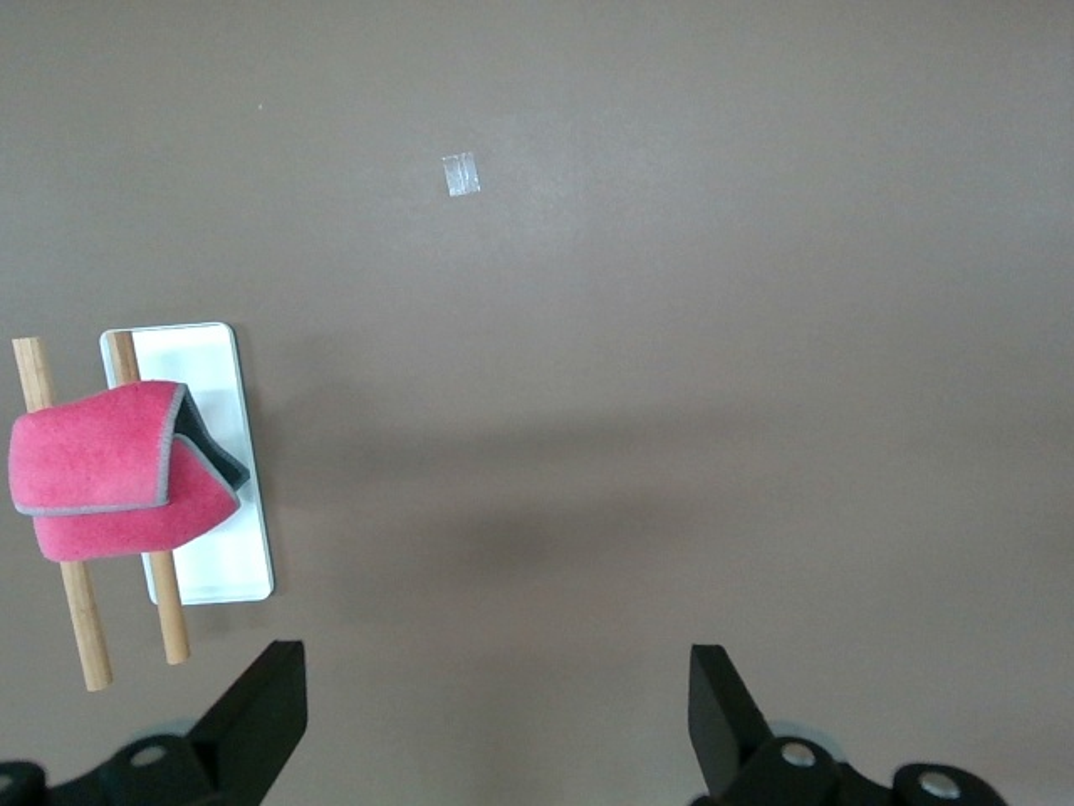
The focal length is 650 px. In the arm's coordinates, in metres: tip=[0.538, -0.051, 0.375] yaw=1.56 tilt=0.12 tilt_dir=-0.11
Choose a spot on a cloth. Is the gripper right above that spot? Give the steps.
Cloth: pixel (111, 471)
Going straight down, the gripper lands at: (534, 390)
Gap right in the image ≈ -0.269 m
Gap up in the image ≈ -0.023 m
Image right, in the arm's axes = (cos(yaw), sin(yaw)) = (cos(1.56), sin(1.56)) = (0.011, 1.000)
Image up, in the arm's axes = (-sin(yaw), cos(yaw)) = (-1.000, 0.011)
Move = gap right × image right + gap up × image up = -0.269 × (0.011, 1.000) + (-0.023) × (-1.000, 0.011) = (0.020, -0.269) m
New position = tip + move = (0.538, -0.051) + (0.020, -0.269) = (0.558, -0.320) m
Length of the move = √(0.020² + (-0.269)²) = 0.270 m
Lined up (within 0.02 m)? 0.270 ≥ 0.02, so no
